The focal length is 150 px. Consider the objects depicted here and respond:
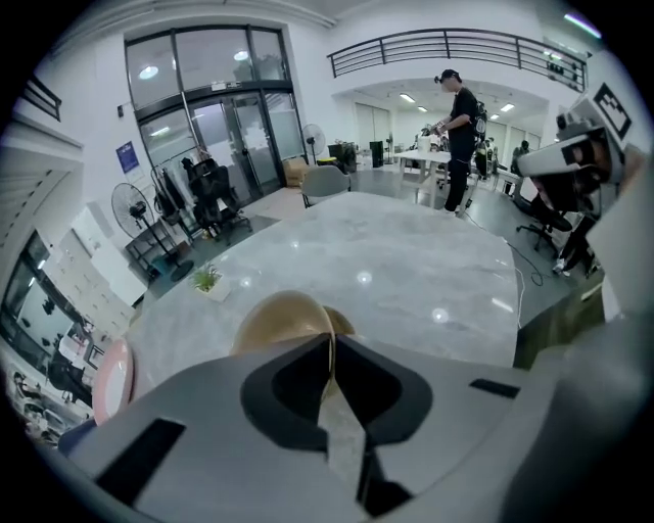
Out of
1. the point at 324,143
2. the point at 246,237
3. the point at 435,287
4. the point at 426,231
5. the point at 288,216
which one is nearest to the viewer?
the point at 435,287

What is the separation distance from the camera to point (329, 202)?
58.5 centimetres

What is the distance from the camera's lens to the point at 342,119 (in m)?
3.797

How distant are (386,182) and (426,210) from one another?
11.427ft

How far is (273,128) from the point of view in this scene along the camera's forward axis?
286.5cm

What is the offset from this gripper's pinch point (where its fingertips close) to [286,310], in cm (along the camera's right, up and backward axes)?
(-5.0, 0.4, -3.3)

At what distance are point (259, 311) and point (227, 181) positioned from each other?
7.356 ft

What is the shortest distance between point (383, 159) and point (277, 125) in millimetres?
4295

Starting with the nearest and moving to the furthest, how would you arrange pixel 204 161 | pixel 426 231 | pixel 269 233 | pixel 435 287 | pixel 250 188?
pixel 435 287 → pixel 426 231 → pixel 269 233 → pixel 204 161 → pixel 250 188

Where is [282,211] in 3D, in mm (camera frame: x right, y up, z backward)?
(-816, 825, -2529)

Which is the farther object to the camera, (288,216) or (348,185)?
(288,216)

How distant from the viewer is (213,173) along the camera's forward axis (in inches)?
56.64

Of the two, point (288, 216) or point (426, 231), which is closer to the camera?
point (426, 231)

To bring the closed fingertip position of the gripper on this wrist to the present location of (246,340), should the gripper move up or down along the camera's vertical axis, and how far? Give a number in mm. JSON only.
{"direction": "down", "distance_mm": 29}

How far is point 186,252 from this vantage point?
81.85 inches

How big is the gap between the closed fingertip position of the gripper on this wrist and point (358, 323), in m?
0.130

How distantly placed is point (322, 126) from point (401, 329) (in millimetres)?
5017

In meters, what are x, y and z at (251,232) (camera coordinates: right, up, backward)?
(-1.156, 0.406, -2.124)

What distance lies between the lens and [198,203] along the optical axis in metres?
1.638

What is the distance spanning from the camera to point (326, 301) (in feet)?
0.865

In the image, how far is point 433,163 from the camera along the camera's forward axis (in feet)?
4.111

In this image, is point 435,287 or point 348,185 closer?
point 435,287

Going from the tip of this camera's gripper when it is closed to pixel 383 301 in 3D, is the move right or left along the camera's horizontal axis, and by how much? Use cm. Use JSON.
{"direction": "right", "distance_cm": 8.2}

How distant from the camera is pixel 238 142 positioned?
2509 mm

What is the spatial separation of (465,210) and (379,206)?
2413mm

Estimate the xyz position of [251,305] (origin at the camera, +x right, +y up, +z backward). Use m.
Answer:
(-0.152, -0.090, -0.275)

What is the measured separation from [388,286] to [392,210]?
309mm
